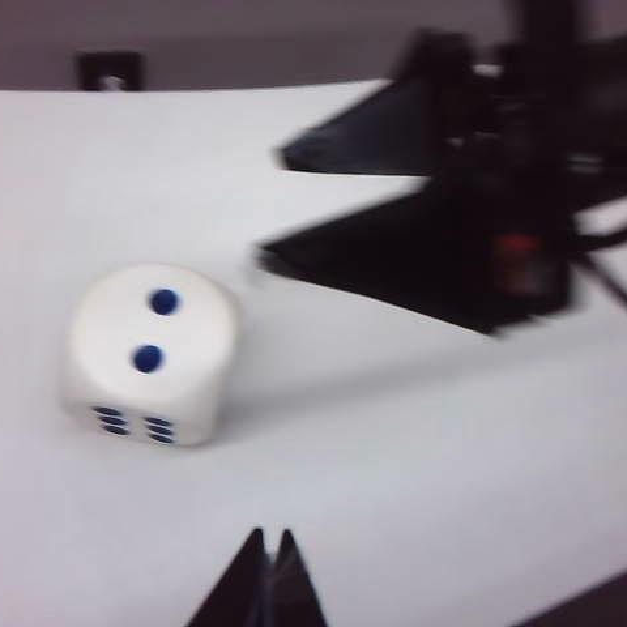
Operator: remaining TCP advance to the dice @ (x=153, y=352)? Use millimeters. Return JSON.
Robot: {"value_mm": 184}
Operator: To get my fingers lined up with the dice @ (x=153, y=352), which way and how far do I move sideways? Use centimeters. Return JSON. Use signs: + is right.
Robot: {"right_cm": -7.9}
